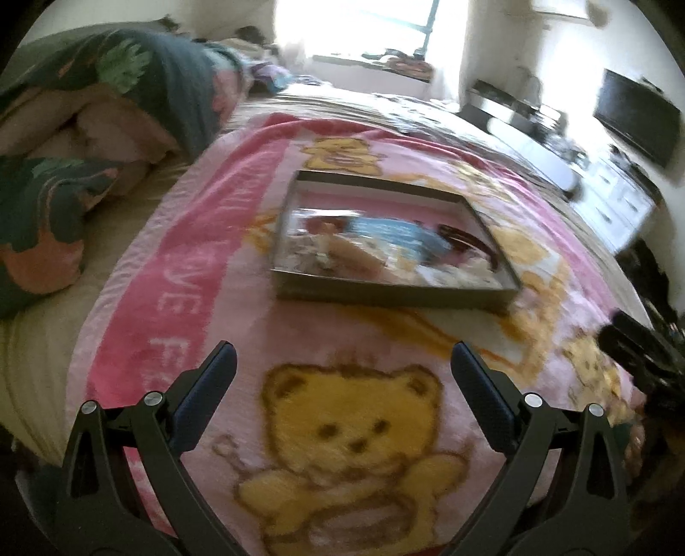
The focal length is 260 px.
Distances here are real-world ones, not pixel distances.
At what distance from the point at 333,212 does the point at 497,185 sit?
569 millimetres

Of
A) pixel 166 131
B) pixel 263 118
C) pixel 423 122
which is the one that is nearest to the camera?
pixel 166 131

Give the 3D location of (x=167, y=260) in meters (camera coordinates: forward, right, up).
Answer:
(0.269, -0.210, 0.015)

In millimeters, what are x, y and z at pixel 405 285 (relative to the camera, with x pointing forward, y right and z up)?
(248, 61, -12)

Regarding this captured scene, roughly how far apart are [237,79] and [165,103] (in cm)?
23.2

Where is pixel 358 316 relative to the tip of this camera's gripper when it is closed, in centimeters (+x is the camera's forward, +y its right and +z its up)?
(12.7, 1.7, -0.8)

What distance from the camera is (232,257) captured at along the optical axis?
0.289 meters

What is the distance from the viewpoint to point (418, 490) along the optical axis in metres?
0.147

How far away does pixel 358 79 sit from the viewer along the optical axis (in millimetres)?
2212

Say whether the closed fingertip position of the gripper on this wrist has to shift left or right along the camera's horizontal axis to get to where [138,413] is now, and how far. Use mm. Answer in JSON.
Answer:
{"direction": "left", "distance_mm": 61}

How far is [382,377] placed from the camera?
21.3 centimetres

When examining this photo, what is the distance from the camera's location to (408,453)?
6.51 inches

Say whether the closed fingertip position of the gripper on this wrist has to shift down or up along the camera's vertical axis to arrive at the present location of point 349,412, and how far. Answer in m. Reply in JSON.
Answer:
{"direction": "down", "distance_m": 0.075}

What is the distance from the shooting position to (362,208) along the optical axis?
0.398m

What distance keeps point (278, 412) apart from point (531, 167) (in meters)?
1.418

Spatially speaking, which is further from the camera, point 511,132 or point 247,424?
point 511,132

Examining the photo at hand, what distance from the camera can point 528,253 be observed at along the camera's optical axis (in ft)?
1.359

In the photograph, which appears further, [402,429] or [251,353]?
[251,353]

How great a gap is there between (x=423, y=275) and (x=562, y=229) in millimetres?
608

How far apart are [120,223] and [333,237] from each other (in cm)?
35.1

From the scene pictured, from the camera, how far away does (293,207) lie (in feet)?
1.181

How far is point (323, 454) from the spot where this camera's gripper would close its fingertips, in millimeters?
103

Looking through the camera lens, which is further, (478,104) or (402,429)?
(478,104)

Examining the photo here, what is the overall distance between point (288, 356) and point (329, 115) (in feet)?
2.928

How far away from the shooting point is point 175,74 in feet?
0.871

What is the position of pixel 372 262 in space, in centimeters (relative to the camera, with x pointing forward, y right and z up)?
(28.3, 3.3, 1.1)

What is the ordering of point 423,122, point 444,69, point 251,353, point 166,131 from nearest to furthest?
point 251,353, point 166,131, point 423,122, point 444,69
